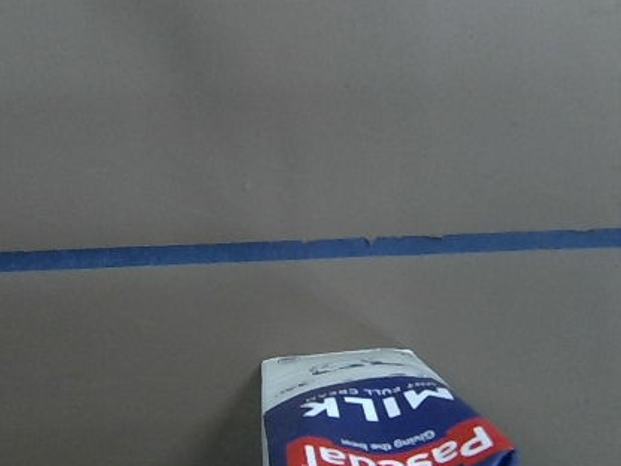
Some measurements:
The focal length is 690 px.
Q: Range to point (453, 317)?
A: 34.9 cm
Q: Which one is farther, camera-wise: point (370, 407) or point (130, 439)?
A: point (130, 439)
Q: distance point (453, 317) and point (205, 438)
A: 13.7 cm
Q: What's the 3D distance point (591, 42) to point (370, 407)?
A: 24.3 cm
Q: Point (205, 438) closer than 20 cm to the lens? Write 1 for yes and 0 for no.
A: 0
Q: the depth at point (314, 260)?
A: 34.6 cm
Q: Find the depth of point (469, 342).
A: 34.9 cm
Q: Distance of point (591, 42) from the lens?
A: 35.3 cm
